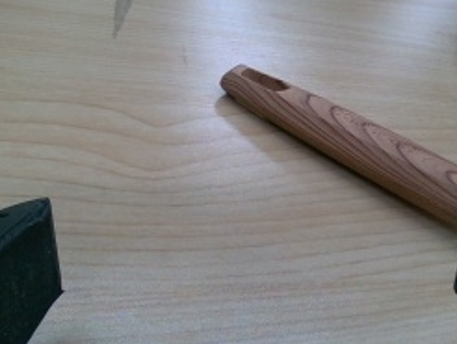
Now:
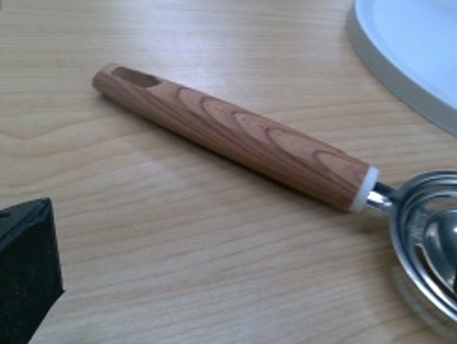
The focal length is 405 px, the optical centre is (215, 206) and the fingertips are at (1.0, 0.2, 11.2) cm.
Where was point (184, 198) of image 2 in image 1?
[307, 201]
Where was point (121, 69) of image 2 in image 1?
[249, 71]
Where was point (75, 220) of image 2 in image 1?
[206, 209]
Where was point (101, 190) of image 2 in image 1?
[228, 184]
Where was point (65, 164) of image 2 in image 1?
[195, 155]
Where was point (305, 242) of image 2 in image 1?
[428, 261]
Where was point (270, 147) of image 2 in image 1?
[401, 162]
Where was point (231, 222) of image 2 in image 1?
[353, 230]
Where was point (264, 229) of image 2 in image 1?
[385, 242]
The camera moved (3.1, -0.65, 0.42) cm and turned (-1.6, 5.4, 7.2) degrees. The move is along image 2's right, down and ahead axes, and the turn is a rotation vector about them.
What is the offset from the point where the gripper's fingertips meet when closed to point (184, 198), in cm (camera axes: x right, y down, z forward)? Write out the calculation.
Same point in image 1: (307, 201)
Lens distortion: small
With the camera's turn undone = (307, 201) rotated by (1.6, -5.4, -7.2) degrees = (266, 181)
Shift in x = 266 - 184 = 82 px
Pixels from centre = 266 - 215 = 51 px
Depth = (focal length * move right - pixels from centre * move ahead) / shift = (405 * 3.1 - 51 * 0.42) / 82 = (1255.5 - 21.42) / 82 = 1234.08 / 82 = 15.0 cm
Right of the camera = (x - centre x) * depth / focal length = (184 - 215) * 15.0 / 405 = -1.1 cm
Down from the camera = (y - centre y) * depth / focal length = (198 - 206) * 15.0 / 405 = -0.3 cm
Offset = (right, down, depth) - fingertips = (-1.1, -0.3, 15.0) - (1.0, 0.2, 11.2) = (-2.1, -0.5, 3.8) cm
Between the fingers? no
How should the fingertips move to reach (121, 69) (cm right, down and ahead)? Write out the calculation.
Same point in image 1: (249, 71)
Lens distortion: small
With the camera's turn undone = (249, 71) rotated by (1.6, -5.4, -7.2) degrees = (193, 58)
Shift in x = 193 - 121 = 72 px
Pixels from centre = 193 - 215 = -22 px
Depth = (focal length * move right - pixels from centre * move ahead) / shift = (405 * 3.1 - (-22) * 0.42) / 72 = (1255.5 - (-9.24)) / 72 = 1264.74 / 72 = 17.6 cm
Right of the camera = (x - centre x) * depth / focal length = (121 - 215) * 17.6 / 405 = -4.1 cm
Down from the camera = (y - centre y) * depth / focal length = (69 - 206) * 17.6 / 405 = -6.0 cm
Offset = (right, down, depth) - fingertips = (-4.1, -6.0, 17.6) - (1.0, 0.2, 11.2) = (-5.1, -6.2, 6.4) cm
Between the fingers? no
